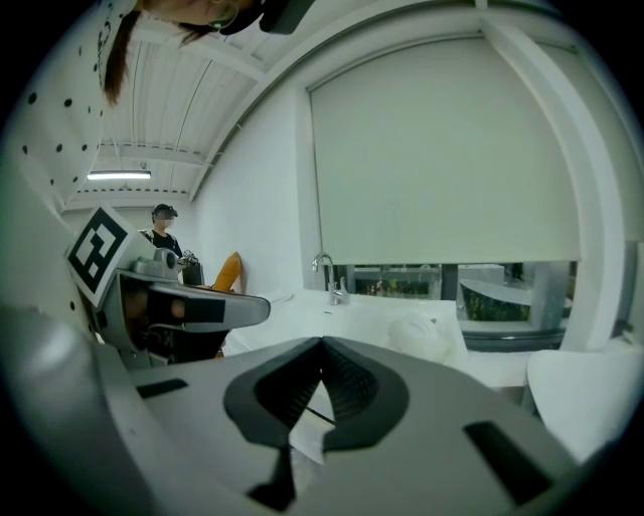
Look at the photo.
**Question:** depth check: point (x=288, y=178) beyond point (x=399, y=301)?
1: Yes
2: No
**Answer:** 1

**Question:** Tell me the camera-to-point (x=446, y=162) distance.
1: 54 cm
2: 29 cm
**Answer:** 1

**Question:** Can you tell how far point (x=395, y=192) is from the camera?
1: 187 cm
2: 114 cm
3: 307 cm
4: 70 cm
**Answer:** 4

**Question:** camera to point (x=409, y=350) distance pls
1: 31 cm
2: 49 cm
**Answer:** 1

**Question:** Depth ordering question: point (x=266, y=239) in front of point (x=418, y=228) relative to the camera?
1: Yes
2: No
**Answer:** 2

